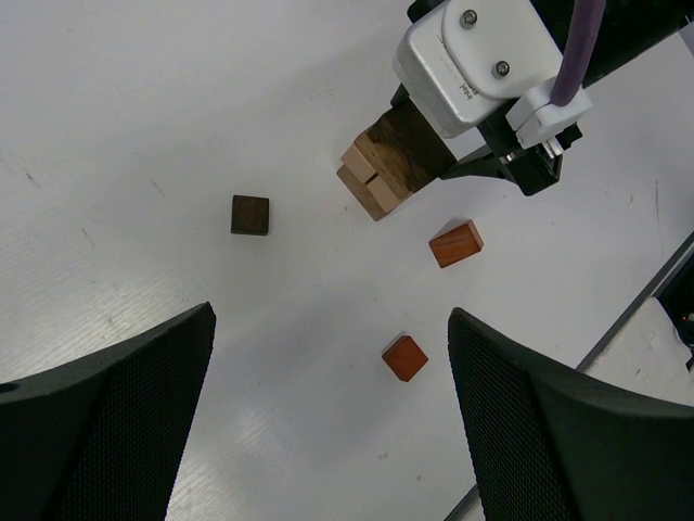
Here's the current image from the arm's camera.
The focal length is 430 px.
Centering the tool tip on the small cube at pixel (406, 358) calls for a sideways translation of 5.9 cm to the right.
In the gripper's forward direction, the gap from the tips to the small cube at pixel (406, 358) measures 9.4 cm.
